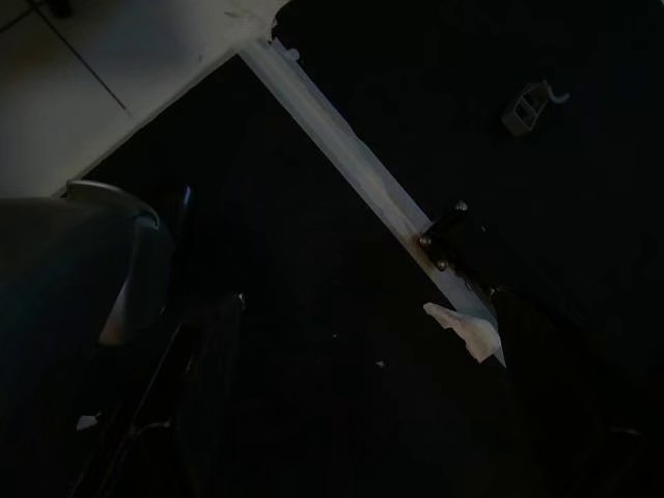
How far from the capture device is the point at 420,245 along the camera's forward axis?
41.0cm

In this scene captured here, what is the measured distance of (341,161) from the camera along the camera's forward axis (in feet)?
1.41

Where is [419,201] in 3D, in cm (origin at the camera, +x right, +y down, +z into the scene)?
(8.6, -4.2, 41.6)

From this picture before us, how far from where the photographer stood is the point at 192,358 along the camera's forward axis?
0.253 feet

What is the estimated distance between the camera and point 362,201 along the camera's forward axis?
1.396 ft

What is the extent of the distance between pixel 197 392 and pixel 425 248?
13.92 inches

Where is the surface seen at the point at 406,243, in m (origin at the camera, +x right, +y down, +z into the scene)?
(0.073, -0.001, 0.415)

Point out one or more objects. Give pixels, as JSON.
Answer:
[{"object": "crumpled white scrap", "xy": [463, 327]}]

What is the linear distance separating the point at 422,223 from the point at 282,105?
0.632 ft

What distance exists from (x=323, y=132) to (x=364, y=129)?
43mm

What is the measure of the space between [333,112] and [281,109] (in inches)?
2.23

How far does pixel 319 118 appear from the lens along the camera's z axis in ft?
1.43

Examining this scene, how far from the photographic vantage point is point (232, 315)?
10.1 cm

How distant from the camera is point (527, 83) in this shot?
1.303ft

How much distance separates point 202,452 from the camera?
0.247 feet
